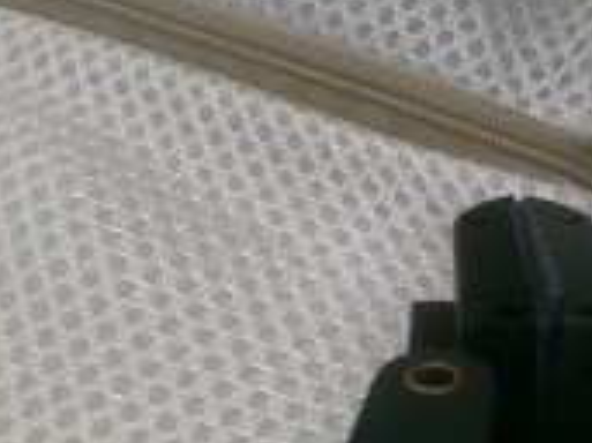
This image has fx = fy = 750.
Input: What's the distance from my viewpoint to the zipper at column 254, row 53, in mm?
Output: ~141mm
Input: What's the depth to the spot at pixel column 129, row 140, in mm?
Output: ~138mm
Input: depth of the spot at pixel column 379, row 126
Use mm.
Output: ~130mm
